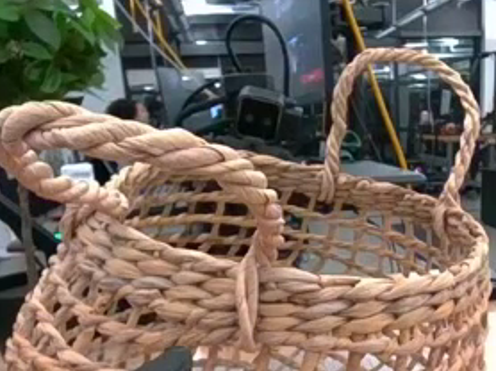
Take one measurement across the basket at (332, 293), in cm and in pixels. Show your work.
True span ≈ 23.4 cm
Edge pixels: (14, 335), (486, 309)
Span in the image = sqrt((486 - 14)^2 + (335 - 309)^2) = 473 px
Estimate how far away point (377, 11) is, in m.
5.378
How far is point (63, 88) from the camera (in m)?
0.564
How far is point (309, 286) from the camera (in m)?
0.244
